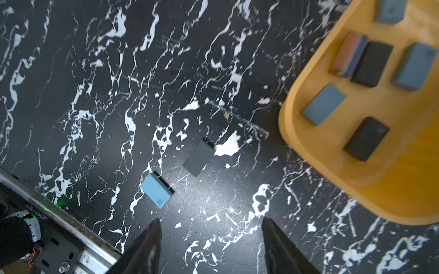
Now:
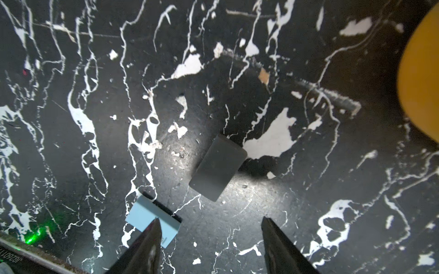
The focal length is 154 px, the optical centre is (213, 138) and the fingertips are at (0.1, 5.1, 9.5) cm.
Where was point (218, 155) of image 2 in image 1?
[200, 149]
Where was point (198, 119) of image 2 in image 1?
[193, 131]
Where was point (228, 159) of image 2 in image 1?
[205, 152]
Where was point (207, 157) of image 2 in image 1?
[194, 151]
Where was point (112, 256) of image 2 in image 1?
[119, 219]
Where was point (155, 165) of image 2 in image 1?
[165, 154]
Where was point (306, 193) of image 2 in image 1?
[245, 178]
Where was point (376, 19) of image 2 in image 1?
[271, 99]
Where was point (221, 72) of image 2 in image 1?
[206, 110]
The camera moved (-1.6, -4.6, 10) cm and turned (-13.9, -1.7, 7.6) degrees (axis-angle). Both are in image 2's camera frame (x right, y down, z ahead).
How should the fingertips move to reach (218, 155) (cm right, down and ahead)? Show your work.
In image 1: (200, 149)
Lens distortion: small
Without the rotation = (200, 149) rotated by (13.9, 1.7, -7.6) degrees = (204, 113)
Disparity in y = 113 − 155 = -42 px
Pixels from centre = 113 − 138 = -25 px
Depth = (focal length × move down − pixels from centre × move ahead) / disparity = (154 × (-4.6) − (-25) × 10) / (-42) = (-708.4 − (-250)) / (-42) = -458.4 / (-42) = 10.9 cm
Right of the camera = (x − centre x) × depth / focal length = (218 − 213) × 10.9 / 154 = 0.4 cm
Down from the camera = (y − centre y) × depth / focal length = (155 − 138) × 10.9 / 154 = 1.2 cm
Offset = (right, down, depth) − fingertips = (0.4, 1.2, 10.9) − (0.1, 5.1, 9.5) = (0.3, -3.9, 1.4) cm
Between the fingers? no
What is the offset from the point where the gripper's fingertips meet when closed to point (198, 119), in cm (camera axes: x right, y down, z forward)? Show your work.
In image 1: (193, 131)
Lens distortion: small
Without the rotation = (193, 131) rotated by (13.9, 1.7, -7.6) degrees = (194, 95)
Disparity in y = 95 − 119 = -24 px
Pixels from centre = 95 − 138 = -43 px
Depth = (focal length × move down − pixels from centre × move ahead) / disparity = (154 × (-4.6) − (-43) × 10) / (-24) = (-708.4 − (-430)) / (-24) = -278.4 / (-24) = 11.6 cm
Right of the camera = (x − centre x) × depth / focal length = (198 − 213) × 11.6 / 154 = -1.1 cm
Down from the camera = (y − centre y) × depth / focal length = (119 − 138) × 11.6 / 154 = -1.4 cm
Offset = (right, down, depth) − fingertips = (-1.1, -1.4, 11.6) − (0.1, 5.1, 9.5) = (-1.2, -6.5, 2.1) cm
Between the fingers? no
